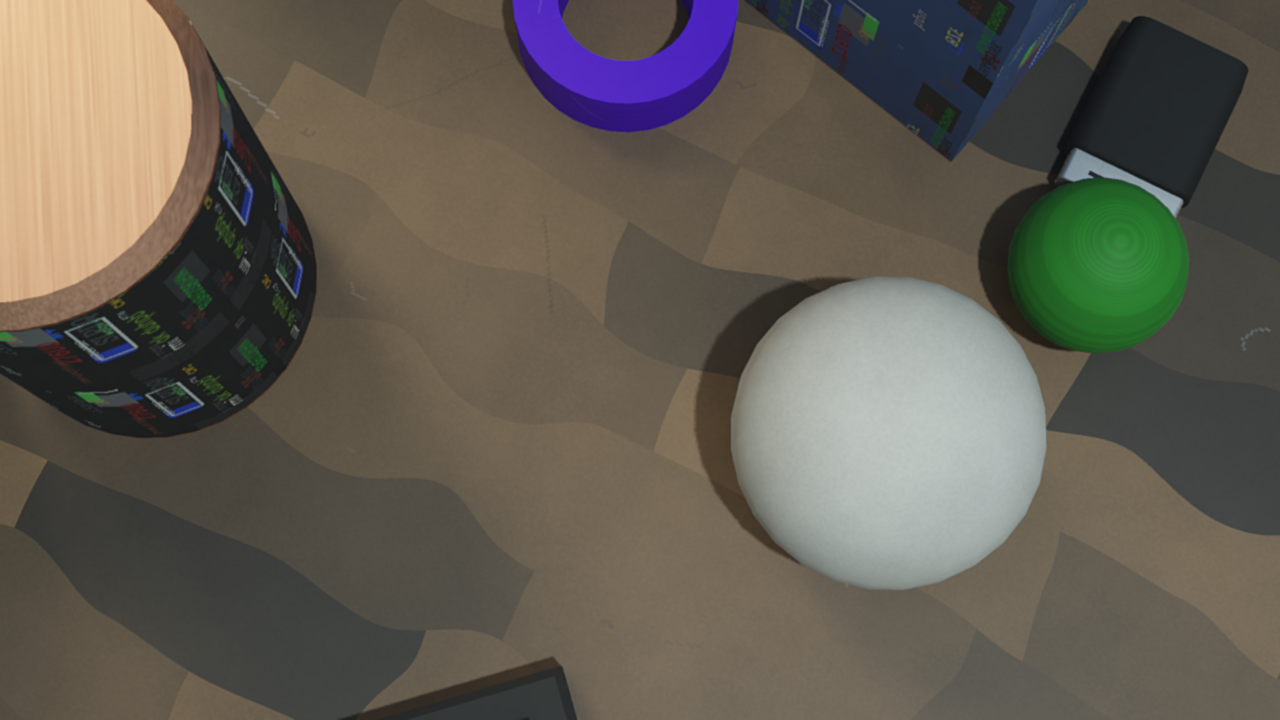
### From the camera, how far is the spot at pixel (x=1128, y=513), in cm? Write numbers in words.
Forty-one centimetres.

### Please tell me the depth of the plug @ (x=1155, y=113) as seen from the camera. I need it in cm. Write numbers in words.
Forty-two centimetres.

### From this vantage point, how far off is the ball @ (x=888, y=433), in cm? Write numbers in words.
Thirty-four centimetres.

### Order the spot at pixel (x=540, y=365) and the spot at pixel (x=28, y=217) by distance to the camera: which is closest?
The spot at pixel (x=28, y=217).

